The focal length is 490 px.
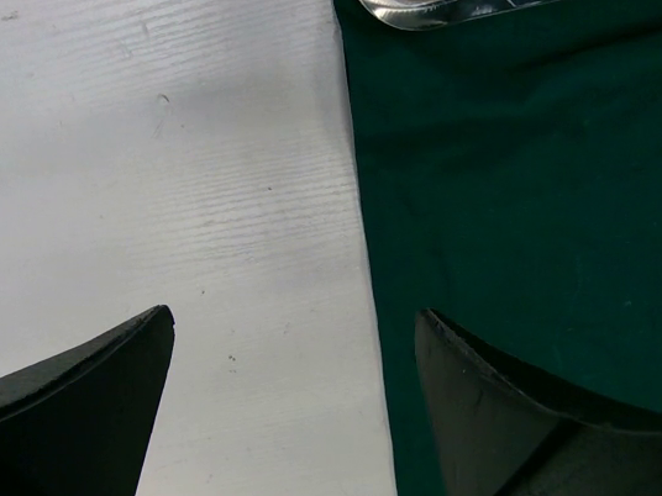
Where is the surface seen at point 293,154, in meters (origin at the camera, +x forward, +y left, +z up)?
(0.259, 0.020, 0.049)

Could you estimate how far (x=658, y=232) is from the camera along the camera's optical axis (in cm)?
31.0

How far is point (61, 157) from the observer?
0.241 meters

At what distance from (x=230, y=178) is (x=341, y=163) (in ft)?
0.197

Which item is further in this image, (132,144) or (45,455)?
(132,144)

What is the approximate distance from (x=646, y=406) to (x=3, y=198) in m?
0.460

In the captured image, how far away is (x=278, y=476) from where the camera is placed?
36.0cm

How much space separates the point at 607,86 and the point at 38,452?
28.9 centimetres

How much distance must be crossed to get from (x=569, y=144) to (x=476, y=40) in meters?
0.083

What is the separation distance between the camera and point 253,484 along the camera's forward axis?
1.178ft

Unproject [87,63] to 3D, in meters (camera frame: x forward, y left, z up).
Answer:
(0.226, 0.115, 0.087)

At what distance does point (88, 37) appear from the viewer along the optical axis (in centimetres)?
22.1

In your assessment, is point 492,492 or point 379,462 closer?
point 492,492

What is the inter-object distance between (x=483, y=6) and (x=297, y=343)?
21.3cm

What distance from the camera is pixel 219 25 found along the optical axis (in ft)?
0.746

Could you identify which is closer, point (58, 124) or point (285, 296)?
point (58, 124)

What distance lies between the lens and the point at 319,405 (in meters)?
0.335

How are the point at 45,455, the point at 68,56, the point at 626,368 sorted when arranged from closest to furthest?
1. the point at 45,455
2. the point at 68,56
3. the point at 626,368

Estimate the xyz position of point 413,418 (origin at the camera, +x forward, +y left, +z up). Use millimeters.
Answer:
(350, -59, -124)

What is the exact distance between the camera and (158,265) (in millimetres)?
274

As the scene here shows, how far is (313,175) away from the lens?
10.43 inches

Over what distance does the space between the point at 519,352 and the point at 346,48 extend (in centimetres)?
23.1

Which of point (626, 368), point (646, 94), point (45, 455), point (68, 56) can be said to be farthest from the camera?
point (626, 368)
